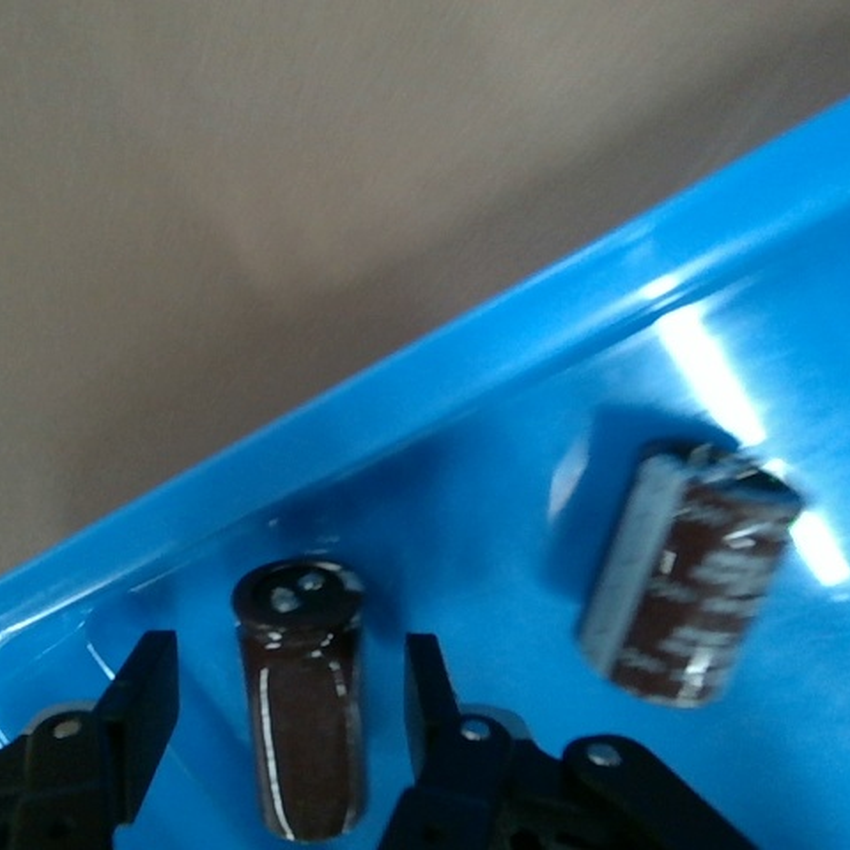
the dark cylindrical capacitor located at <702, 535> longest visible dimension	0.05 metres
